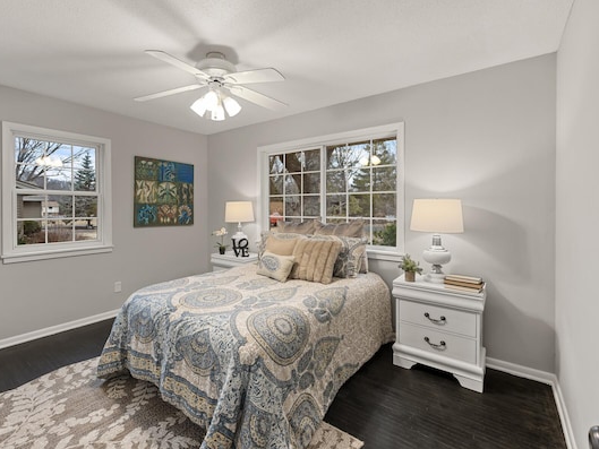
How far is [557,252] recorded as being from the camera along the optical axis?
7.80 feet

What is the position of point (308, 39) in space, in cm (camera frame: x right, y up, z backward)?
(5, 129, -212)

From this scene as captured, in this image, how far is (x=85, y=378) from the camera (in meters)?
2.24

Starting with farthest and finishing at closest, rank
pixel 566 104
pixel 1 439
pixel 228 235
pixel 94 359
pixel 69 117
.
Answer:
pixel 228 235, pixel 69 117, pixel 94 359, pixel 566 104, pixel 1 439

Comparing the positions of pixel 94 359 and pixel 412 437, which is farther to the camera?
pixel 94 359

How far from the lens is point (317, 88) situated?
9.89ft

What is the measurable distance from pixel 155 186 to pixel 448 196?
3486 millimetres

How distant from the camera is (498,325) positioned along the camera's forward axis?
2.67 metres

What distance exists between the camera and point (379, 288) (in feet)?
9.38

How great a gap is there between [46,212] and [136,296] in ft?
6.51

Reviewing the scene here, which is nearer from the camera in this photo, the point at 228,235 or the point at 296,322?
the point at 296,322

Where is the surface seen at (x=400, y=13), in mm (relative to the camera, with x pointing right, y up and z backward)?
(599, 1282, -1892)

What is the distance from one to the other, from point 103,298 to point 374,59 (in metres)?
3.81

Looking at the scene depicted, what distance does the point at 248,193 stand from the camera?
4.28m

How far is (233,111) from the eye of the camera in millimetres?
2438

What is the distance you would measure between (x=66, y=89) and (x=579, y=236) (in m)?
4.16

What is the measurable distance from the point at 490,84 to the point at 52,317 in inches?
186

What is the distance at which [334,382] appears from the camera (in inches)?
82.6

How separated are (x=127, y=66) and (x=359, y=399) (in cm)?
312

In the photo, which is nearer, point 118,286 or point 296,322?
point 296,322

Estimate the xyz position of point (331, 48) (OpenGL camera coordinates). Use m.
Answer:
(0.22, 1.30, -2.26)

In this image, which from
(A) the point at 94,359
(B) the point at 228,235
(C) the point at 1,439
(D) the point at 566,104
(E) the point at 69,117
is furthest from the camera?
(B) the point at 228,235

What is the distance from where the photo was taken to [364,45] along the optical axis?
2243 millimetres
